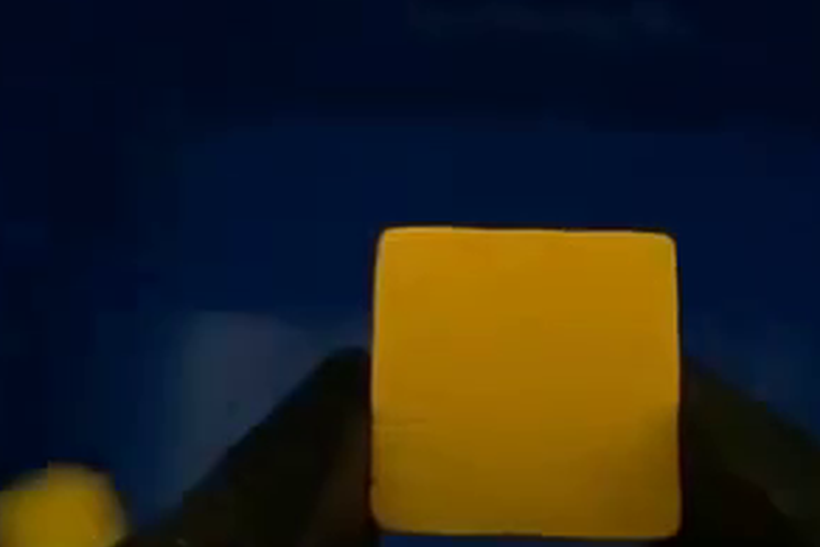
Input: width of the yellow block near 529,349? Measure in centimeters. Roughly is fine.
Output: Approximately 3 centimeters.
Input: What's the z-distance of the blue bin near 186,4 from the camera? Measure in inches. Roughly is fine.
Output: Approximately 16 inches.
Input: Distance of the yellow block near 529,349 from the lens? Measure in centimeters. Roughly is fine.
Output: Approximately 9 centimeters.
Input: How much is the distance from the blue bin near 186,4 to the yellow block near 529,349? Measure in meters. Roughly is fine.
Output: Approximately 0.34 meters.
